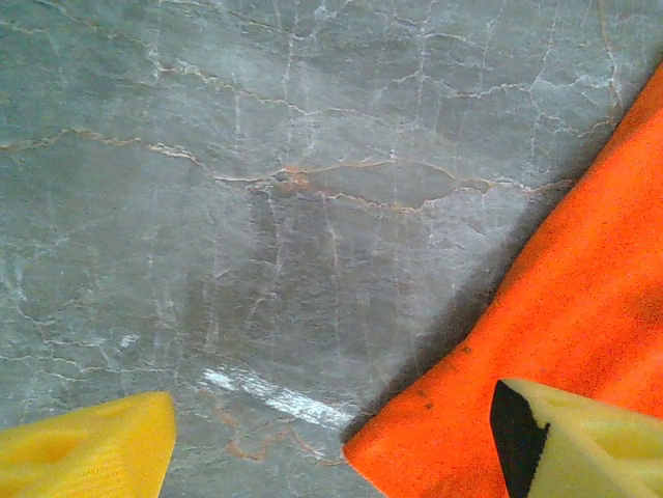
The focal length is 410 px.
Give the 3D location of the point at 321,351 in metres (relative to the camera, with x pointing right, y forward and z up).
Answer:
(-0.002, 0.148, -0.037)

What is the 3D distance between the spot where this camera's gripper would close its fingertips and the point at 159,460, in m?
0.039

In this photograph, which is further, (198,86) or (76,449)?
(198,86)

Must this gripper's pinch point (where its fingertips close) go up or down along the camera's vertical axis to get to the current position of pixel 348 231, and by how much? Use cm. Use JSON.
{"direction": "up", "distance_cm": 4.1}

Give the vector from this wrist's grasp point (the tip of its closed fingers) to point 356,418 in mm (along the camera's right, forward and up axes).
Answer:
(10, 58, -28)

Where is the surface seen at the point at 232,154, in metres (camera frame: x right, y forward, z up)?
(-0.032, 0.138, 0.033)

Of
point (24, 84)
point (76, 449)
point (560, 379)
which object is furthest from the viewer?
point (560, 379)

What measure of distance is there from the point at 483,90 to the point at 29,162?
156mm

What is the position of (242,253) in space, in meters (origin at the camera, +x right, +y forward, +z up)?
(-0.029, 0.142, -0.001)

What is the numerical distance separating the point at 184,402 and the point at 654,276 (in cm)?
17.6

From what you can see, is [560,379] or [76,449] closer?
[76,449]

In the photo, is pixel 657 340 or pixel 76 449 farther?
pixel 657 340

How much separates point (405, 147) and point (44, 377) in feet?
0.490

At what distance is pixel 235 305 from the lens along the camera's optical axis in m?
0.144

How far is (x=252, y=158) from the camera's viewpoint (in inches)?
5.48

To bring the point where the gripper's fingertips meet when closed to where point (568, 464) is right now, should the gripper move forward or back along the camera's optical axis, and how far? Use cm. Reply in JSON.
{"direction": "back", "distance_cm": 2.9}

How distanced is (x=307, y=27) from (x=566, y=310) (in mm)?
136

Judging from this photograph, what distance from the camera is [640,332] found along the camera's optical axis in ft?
0.492

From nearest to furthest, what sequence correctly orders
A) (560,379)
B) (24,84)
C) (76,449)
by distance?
(76,449) < (24,84) < (560,379)

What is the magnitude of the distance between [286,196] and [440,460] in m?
0.113

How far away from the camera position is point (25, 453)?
0.069 metres

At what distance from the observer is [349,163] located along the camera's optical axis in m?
0.142

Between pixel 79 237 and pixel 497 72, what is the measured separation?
15.6cm

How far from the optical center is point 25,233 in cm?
13.5

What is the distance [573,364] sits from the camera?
5.95 inches

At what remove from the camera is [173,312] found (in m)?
0.142

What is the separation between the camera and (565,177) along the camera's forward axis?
0.491 ft
